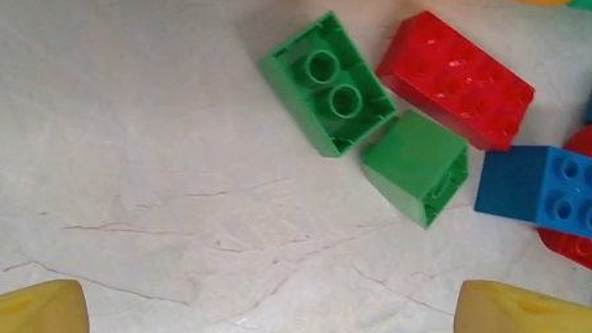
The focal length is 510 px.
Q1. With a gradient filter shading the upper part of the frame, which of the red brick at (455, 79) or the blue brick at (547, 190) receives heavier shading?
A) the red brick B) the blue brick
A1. A

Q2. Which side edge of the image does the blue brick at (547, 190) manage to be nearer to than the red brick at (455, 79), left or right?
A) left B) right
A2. B

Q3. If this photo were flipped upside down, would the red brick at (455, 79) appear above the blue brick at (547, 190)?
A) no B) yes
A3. A

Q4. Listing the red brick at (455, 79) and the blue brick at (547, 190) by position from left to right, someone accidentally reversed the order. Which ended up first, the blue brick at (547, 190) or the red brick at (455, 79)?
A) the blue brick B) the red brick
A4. A

